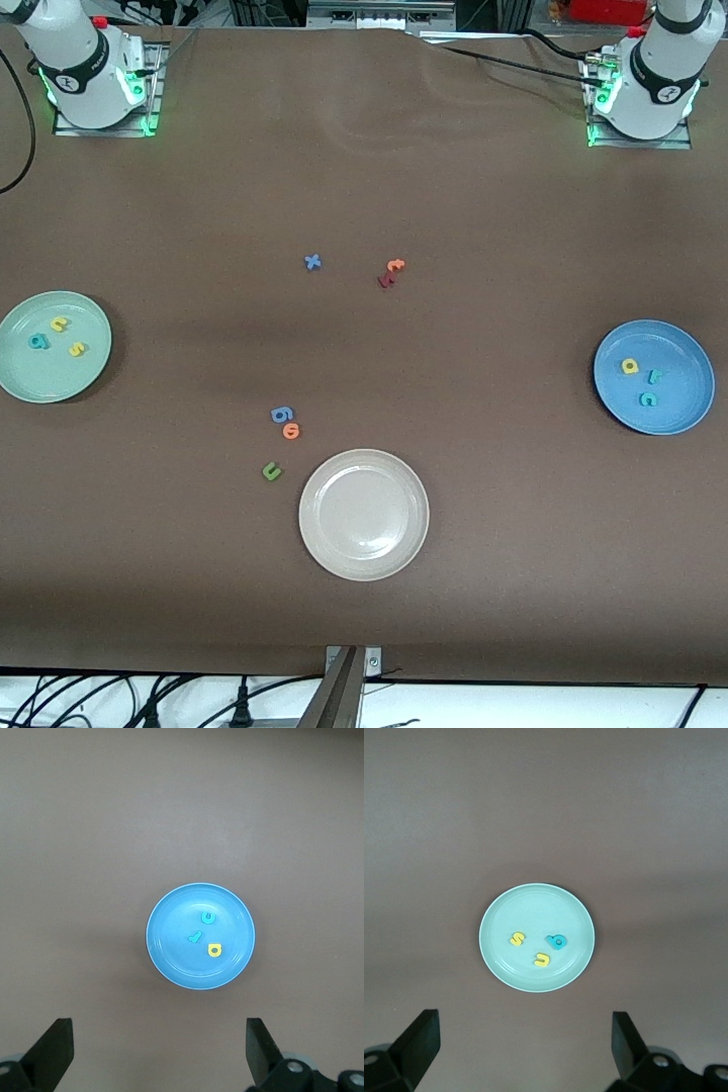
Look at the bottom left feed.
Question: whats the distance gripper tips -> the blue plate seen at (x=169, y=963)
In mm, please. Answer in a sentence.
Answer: The gap between the jaw tips and the blue plate seen at (x=169, y=963) is about 391 millimeters.

